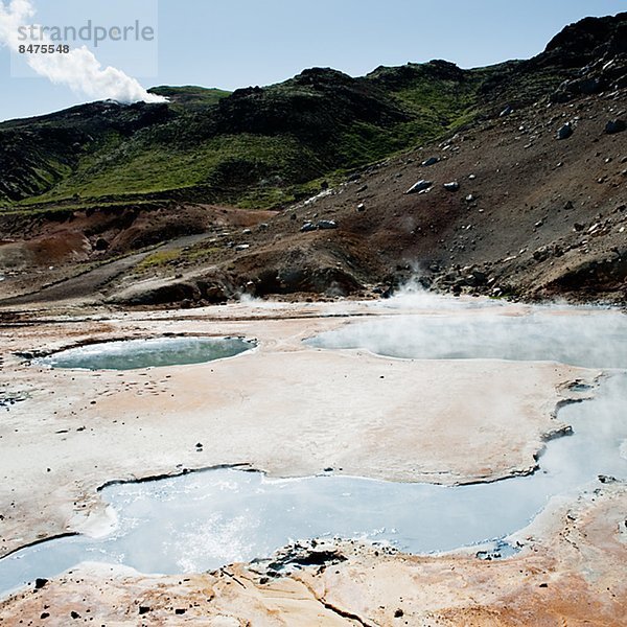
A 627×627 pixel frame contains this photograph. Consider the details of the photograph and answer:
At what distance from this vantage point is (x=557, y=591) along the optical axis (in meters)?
9.38

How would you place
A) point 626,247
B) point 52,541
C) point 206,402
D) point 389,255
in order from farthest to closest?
point 389,255
point 626,247
point 206,402
point 52,541

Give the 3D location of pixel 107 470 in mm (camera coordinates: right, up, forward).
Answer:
(-4622, -3522, 14344)

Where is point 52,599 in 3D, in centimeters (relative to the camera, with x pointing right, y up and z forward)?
(-390, -428, 959)

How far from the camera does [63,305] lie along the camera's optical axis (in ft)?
138

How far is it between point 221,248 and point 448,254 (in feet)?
60.4

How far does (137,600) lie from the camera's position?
374 inches

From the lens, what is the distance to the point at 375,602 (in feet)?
30.6

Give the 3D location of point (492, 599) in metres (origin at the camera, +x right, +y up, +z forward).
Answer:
(2.60, -4.15, 9.29)

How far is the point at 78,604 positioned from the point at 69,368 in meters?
17.4

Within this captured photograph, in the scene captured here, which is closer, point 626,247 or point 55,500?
point 55,500

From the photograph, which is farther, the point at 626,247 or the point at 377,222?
the point at 377,222

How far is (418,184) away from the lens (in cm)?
5306

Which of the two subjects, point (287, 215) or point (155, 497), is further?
point (287, 215)

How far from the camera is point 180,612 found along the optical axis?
29.9 feet

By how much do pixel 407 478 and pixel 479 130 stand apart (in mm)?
53956

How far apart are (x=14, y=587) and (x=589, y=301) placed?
31820mm

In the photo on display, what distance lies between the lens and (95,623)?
8984 millimetres

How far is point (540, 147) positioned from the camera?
50.4 m

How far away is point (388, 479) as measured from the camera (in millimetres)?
13625

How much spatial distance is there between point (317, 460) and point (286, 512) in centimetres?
247

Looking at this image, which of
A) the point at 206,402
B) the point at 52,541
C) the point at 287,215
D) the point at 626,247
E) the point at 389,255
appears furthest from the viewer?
the point at 287,215

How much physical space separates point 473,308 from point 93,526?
2792 centimetres
